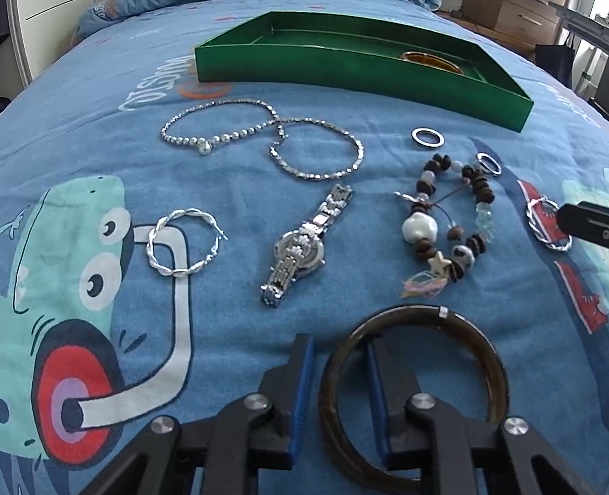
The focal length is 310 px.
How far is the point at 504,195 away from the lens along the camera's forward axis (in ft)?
0.52

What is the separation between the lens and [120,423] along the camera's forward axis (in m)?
0.10

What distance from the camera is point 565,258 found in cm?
13.6

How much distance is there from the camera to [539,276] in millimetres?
128

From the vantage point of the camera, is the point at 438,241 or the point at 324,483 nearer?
the point at 324,483

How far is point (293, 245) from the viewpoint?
140 millimetres

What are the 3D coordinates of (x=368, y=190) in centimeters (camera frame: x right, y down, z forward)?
(3.3, -3.1, 16.1)

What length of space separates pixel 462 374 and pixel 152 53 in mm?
509

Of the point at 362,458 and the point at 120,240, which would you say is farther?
the point at 120,240

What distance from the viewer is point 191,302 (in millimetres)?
127

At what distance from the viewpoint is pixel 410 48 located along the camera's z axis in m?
0.34

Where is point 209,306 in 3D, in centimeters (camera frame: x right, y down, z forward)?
(-4.1, 2.5, 12.6)

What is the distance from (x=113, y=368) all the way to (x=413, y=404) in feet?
0.39

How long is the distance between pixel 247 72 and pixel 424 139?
159mm

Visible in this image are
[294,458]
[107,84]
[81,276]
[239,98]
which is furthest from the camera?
[107,84]

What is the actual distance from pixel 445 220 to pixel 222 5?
915mm

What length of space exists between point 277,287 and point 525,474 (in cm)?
11.0

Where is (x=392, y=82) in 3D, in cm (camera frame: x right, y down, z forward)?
(6.7, -13.4, 21.7)

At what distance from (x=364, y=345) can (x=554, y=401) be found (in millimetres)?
93

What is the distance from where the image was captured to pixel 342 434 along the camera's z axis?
3.65 inches

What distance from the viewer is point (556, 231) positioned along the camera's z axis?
0.15m

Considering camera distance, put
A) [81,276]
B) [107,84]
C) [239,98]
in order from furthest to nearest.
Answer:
[107,84], [239,98], [81,276]

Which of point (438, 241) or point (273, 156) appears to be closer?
point (438, 241)
